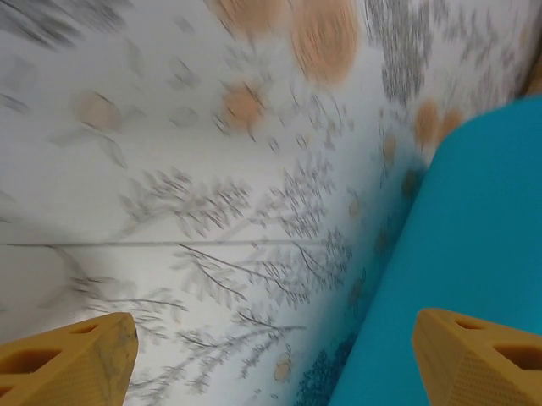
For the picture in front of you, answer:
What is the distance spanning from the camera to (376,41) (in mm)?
161

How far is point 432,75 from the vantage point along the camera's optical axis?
0.202m

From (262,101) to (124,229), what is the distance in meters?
0.067

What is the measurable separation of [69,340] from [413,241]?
15.1 centimetres

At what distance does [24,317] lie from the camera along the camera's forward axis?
91 mm

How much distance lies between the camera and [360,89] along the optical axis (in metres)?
0.162

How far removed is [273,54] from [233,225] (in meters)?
0.067

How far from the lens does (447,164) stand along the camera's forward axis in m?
0.170

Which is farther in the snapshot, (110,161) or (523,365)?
(110,161)

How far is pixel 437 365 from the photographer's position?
8.2 cm

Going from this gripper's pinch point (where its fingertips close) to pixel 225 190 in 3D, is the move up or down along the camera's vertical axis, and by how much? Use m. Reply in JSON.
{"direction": "up", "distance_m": 0.040}

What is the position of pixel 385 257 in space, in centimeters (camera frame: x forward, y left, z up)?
(21.7, -7.7, -3.6)

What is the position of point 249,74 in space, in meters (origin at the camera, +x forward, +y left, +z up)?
(0.120, 0.006, 0.047)

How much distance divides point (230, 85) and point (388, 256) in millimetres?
158

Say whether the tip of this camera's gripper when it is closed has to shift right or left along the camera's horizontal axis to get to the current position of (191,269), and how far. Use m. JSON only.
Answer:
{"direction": "left", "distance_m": 0.030}

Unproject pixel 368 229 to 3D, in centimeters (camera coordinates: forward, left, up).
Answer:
(19.5, -6.0, -1.6)

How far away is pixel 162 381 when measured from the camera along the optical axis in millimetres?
126

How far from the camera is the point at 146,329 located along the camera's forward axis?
0.117 meters

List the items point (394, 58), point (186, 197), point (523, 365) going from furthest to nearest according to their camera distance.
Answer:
point (394, 58) > point (186, 197) > point (523, 365)

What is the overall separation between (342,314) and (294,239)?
73 mm

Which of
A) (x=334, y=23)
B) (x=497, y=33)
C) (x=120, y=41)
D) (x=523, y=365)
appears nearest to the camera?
(x=523, y=365)

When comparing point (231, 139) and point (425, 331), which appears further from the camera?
point (231, 139)

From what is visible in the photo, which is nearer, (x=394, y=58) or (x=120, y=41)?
(x=120, y=41)

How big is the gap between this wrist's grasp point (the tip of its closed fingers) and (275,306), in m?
0.066

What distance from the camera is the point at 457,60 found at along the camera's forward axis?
22.0cm

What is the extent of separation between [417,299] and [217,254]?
8.9cm

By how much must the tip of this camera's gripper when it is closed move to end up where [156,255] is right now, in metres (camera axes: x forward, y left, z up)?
(0.019, 0.040, 0.017)
